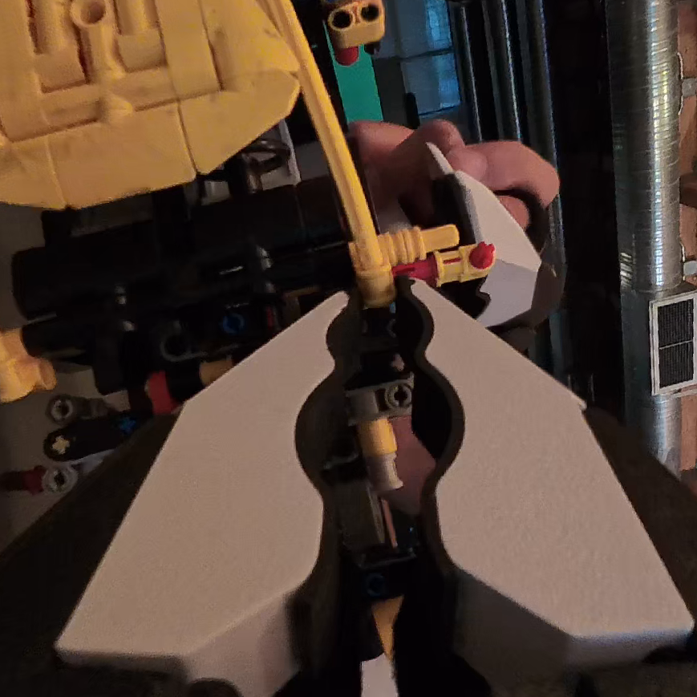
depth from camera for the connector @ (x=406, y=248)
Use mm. Looking through the camera, the connector @ (x=406, y=248) is about 140 millimetres away.
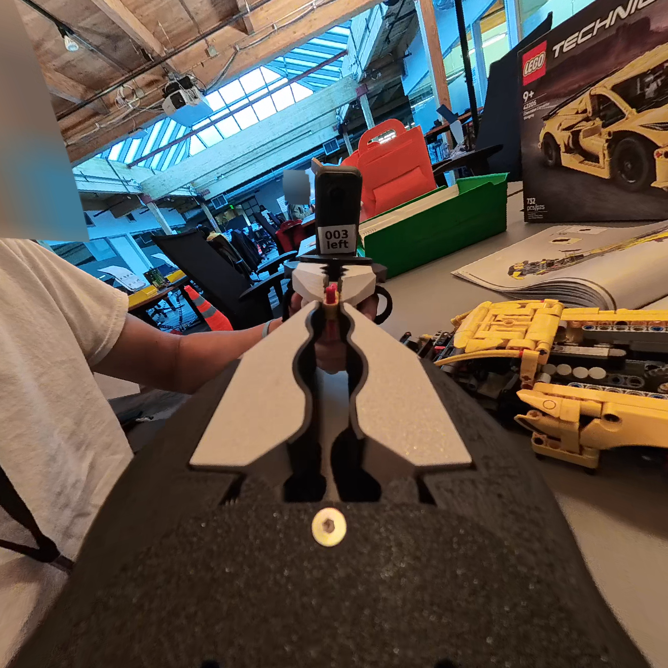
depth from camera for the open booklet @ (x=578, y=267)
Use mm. Looking through the camera, the open booklet @ (x=578, y=267) is about 281 millimetres away.
